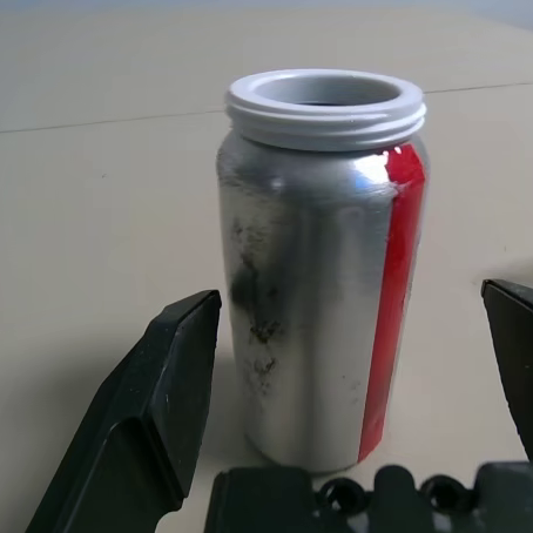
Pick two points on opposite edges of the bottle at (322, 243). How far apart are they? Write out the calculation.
True size ≈ 12.1 cm
Opposite edges: (322, 69), (322, 472)
Size in pixels = 472 − 69 = 403 px
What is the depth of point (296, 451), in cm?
14.6
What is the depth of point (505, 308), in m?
0.109
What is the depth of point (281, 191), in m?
0.098
